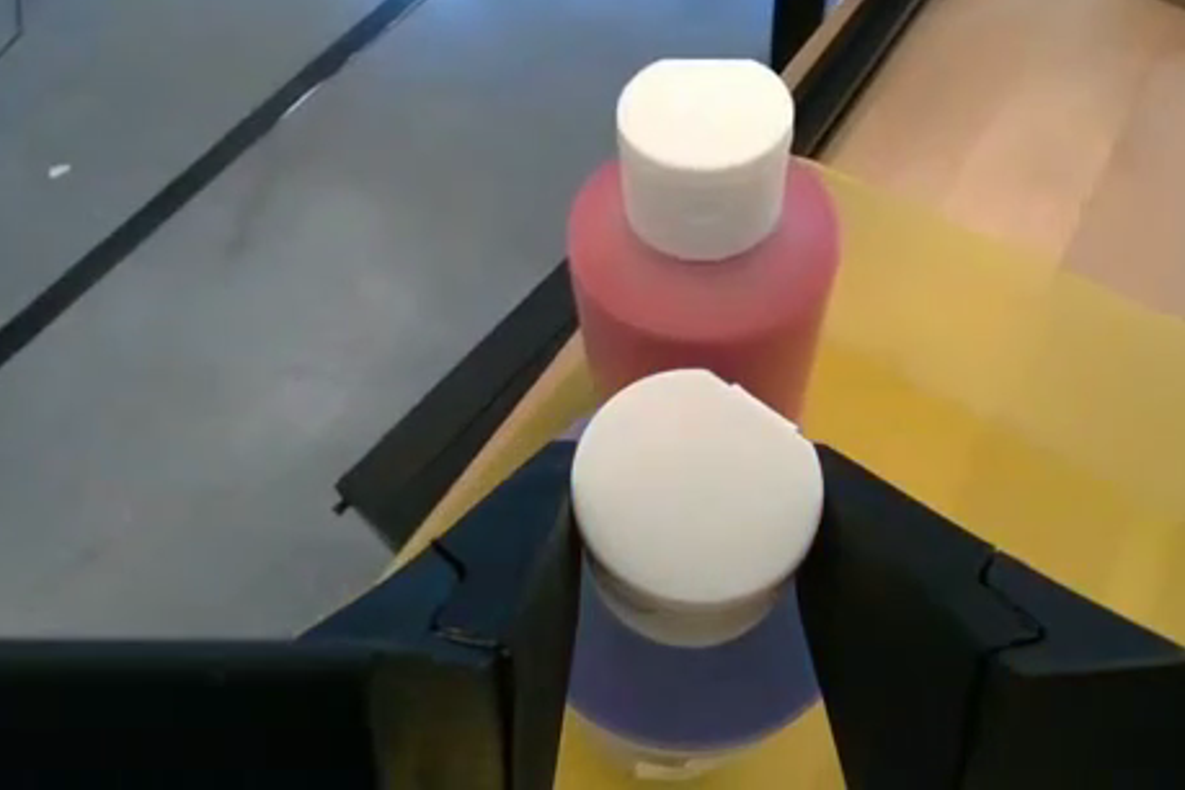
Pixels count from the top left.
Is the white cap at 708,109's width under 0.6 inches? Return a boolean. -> False
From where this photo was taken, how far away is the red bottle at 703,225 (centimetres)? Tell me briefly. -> Along the camera's viewing axis, the red bottle at 703,225 is 12.9 centimetres out.
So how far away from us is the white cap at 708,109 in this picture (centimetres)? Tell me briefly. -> Seen from the camera, the white cap at 708,109 lies at a depth of 12.7 centimetres.
